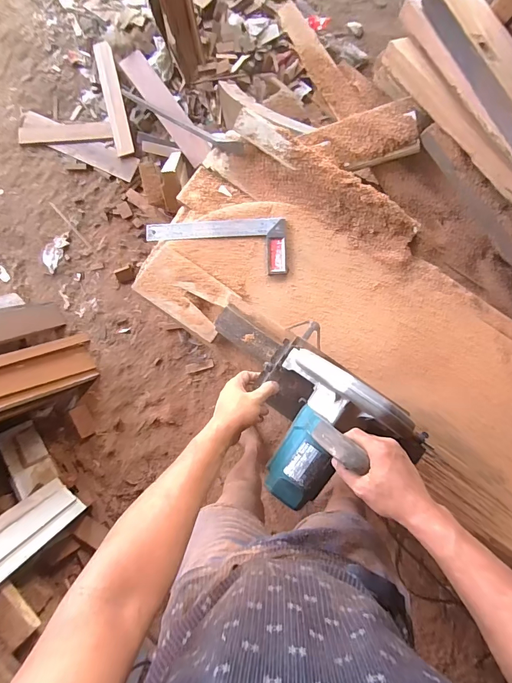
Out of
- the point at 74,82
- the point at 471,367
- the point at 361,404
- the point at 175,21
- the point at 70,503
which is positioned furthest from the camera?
the point at 74,82

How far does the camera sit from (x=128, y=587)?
35.0 cm

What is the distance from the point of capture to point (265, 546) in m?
0.56

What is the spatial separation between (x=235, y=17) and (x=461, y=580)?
1.78m

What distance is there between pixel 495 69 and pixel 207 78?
41.95 inches

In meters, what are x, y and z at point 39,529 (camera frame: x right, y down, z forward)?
(-0.662, 0.576, 1.124)

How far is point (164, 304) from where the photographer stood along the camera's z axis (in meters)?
0.74

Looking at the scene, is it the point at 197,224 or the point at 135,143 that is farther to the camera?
the point at 135,143

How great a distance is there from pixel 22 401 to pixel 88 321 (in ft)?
1.15

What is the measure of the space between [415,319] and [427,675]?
0.58m

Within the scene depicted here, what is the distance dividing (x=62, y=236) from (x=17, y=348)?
450 mm

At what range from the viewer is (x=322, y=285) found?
0.75 meters

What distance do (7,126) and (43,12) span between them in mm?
472

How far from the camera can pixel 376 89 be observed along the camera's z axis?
2.683 ft

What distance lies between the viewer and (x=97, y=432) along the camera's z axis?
137.1 cm

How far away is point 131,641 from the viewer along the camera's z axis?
32.7cm

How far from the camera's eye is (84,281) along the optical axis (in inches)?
54.26

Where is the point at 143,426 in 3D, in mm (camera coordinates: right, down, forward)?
(-423, 321, 1368)

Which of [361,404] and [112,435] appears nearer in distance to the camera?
[361,404]

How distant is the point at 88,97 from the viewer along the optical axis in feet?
4.50

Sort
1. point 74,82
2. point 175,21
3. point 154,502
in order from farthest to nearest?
point 74,82, point 175,21, point 154,502

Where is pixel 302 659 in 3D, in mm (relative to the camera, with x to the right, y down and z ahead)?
(38, 256, 289)

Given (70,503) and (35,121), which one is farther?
(35,121)
